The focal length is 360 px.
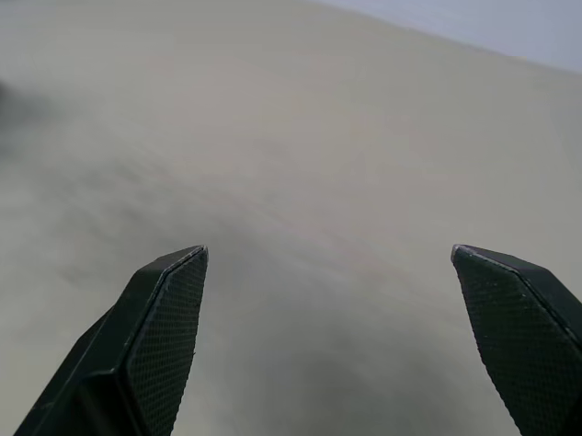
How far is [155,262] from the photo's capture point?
0.085m

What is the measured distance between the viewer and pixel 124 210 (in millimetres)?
276

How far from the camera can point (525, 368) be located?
70mm

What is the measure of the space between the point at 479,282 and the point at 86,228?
26.0 cm

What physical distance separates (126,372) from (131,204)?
0.808 feet

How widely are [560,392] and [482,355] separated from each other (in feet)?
0.086

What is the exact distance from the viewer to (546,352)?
6.4 centimetres

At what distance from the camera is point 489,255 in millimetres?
88

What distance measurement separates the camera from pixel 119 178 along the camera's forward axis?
30.3cm

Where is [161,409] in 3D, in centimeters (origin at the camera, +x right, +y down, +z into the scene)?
(-2.4, 3.6, 6.7)

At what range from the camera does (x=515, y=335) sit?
0.074 m

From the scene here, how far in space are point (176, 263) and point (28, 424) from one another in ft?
0.128

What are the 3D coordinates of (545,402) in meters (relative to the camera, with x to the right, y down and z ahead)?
(0.045, 0.033, 0.064)

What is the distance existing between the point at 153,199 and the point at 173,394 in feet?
0.764

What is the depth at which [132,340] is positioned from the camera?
0.199 feet

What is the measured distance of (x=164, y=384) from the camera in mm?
69

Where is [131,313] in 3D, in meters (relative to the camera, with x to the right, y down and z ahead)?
(-0.029, 0.017, 0.065)
